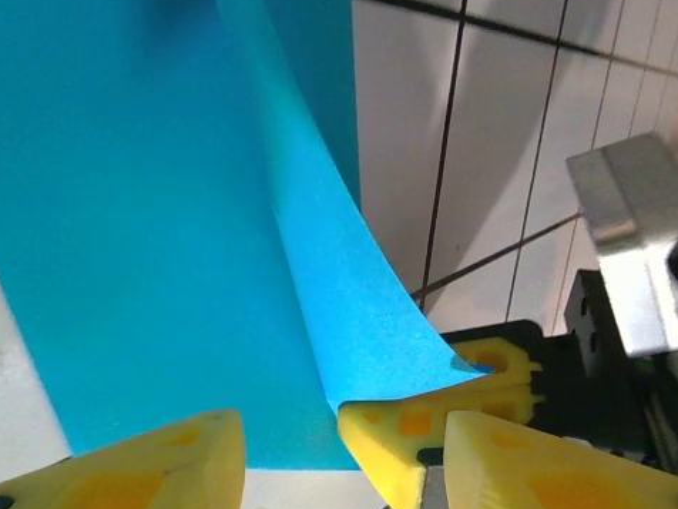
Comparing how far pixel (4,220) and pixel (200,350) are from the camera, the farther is pixel (200,350).
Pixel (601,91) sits 0.342 meters from the camera.
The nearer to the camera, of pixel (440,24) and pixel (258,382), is pixel (258,382).
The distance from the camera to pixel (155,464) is 0.073 meters.
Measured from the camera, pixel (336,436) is 0.194 meters away.
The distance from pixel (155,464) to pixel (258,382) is 0.081 meters.
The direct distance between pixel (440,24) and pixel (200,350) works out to 0.125 meters.
